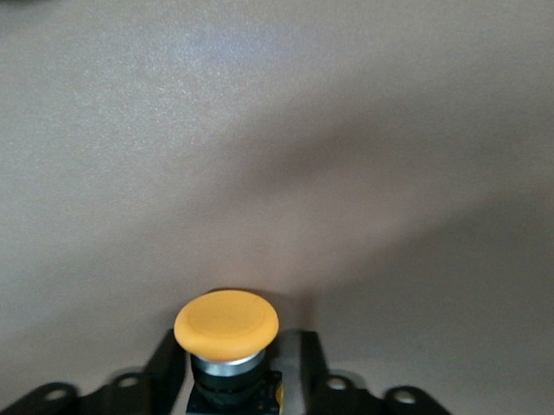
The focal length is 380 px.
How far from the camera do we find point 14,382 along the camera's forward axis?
0.582 ft

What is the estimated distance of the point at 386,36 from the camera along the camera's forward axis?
0.130 meters

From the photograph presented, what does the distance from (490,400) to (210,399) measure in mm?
123

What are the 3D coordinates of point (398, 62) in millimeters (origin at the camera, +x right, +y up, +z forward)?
(42, 51, 132)

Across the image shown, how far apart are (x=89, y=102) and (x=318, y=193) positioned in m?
0.094

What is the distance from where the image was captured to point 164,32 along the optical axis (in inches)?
5.28

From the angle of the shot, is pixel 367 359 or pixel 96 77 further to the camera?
pixel 367 359

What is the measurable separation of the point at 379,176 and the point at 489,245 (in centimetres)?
5.2

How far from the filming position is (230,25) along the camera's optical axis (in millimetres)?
132

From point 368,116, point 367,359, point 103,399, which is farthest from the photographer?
point 367,359

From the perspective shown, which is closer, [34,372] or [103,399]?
[103,399]

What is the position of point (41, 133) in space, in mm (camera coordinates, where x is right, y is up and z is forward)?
(-93, 29, 146)

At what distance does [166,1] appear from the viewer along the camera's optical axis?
13.1 centimetres

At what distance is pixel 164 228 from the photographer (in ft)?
0.502

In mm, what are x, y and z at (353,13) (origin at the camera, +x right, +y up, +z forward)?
(26, 66, 129)

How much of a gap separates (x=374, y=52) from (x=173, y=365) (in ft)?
0.448

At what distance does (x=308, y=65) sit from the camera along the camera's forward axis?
133 millimetres

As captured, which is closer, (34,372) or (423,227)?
(423,227)

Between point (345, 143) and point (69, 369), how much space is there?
163mm

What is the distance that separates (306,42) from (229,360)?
0.115 meters

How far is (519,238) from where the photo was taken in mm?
146

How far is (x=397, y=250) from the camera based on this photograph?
15.0 cm

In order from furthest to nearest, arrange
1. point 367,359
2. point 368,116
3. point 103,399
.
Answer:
point 367,359 → point 368,116 → point 103,399
